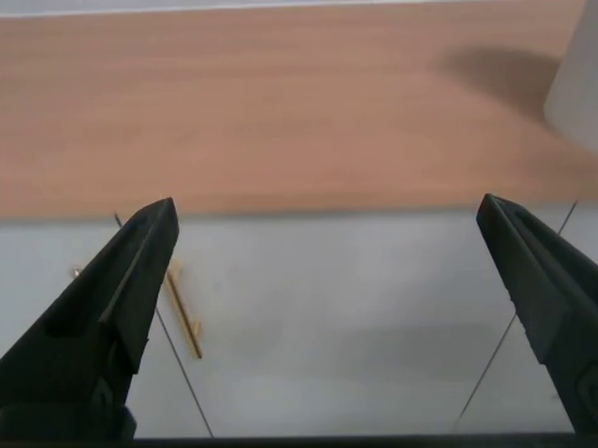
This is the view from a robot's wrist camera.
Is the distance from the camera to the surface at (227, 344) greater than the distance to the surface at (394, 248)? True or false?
true
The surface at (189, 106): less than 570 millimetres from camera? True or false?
true
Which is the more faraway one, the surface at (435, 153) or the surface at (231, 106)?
surface at (231, 106)
